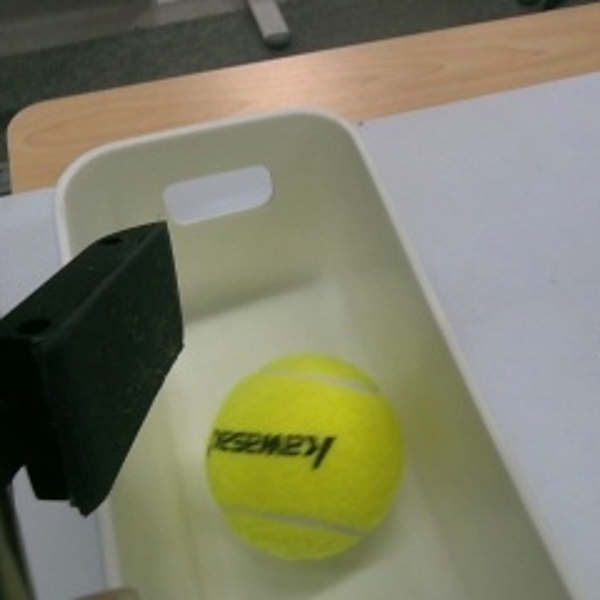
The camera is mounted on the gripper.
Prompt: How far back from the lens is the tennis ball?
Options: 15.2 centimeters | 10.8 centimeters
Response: 15.2 centimeters

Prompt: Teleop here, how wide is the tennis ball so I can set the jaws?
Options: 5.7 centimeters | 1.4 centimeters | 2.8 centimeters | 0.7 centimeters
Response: 5.7 centimeters

